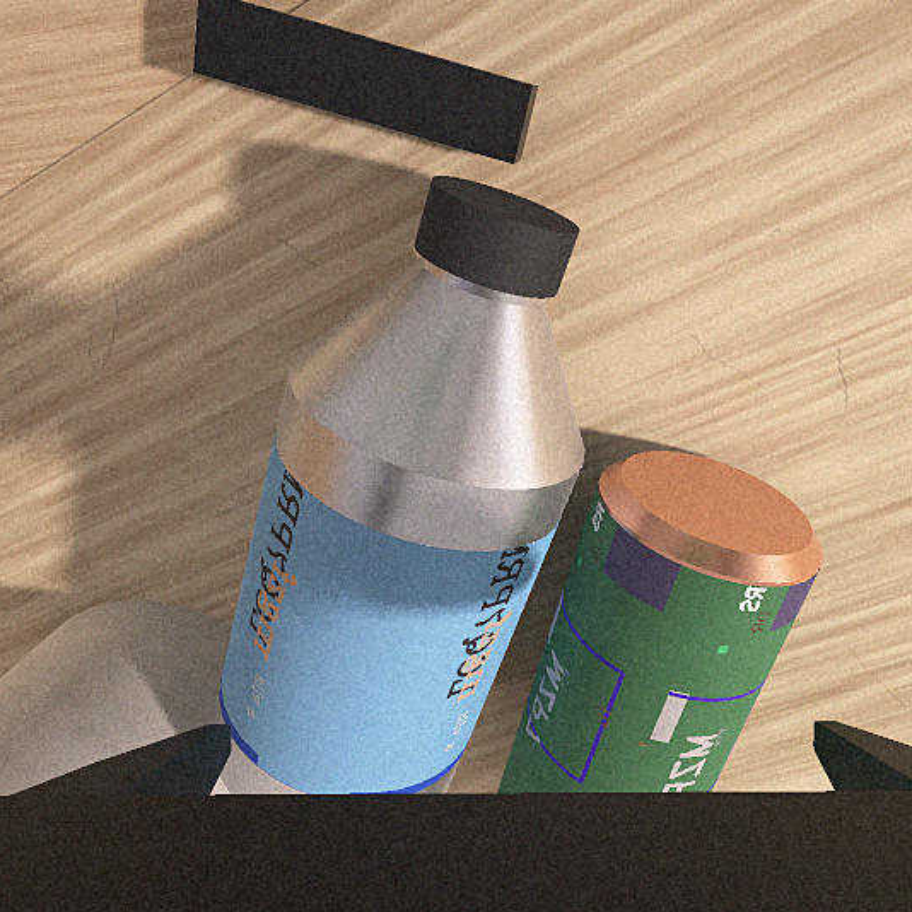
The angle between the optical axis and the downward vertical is 27 deg.
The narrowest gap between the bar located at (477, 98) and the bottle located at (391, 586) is 0.7cm.
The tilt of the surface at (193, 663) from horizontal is 88 deg.
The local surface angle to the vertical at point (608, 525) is 29 deg.
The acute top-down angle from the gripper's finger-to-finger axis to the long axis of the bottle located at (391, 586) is 71 deg.
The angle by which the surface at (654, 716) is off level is 4 deg.
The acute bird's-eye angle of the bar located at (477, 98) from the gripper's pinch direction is 15 deg.
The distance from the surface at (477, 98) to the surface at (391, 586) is 10.1cm.
